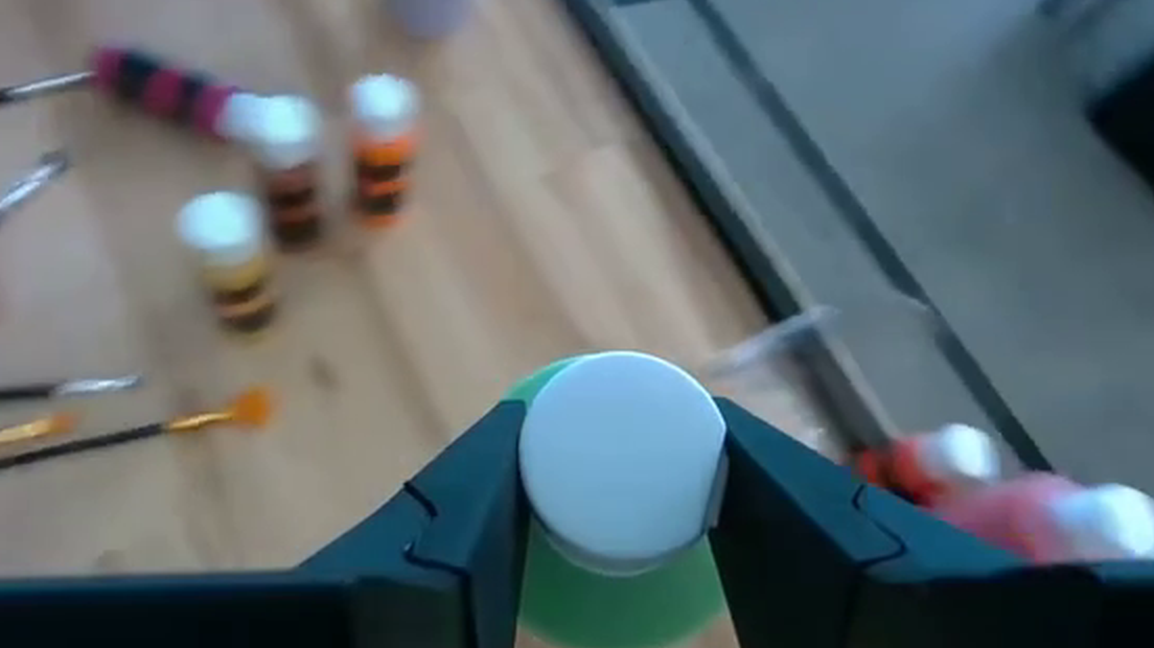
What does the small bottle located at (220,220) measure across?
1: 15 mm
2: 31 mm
2

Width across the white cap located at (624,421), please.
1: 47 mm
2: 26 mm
2

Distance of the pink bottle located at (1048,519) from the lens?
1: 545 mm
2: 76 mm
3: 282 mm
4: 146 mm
3

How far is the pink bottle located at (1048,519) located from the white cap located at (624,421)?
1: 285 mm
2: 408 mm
1

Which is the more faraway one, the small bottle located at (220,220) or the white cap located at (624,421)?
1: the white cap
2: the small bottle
2

